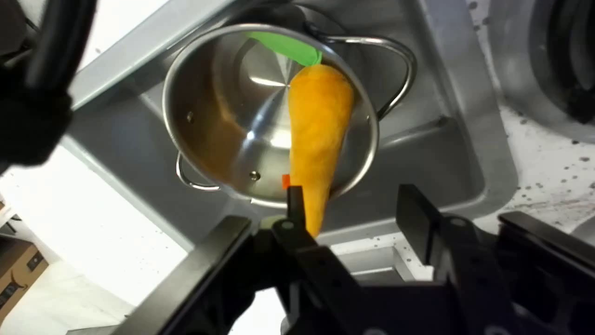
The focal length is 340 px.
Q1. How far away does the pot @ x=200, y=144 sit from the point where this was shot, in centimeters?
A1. 23.3cm.

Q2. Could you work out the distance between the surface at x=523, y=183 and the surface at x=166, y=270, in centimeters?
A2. 31.2cm.

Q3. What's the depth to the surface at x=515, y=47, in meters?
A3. 0.137m.

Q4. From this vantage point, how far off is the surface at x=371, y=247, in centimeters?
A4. 25.1cm.

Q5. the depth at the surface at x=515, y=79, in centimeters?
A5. 14.5cm.

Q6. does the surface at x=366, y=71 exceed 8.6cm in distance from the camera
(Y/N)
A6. Y.

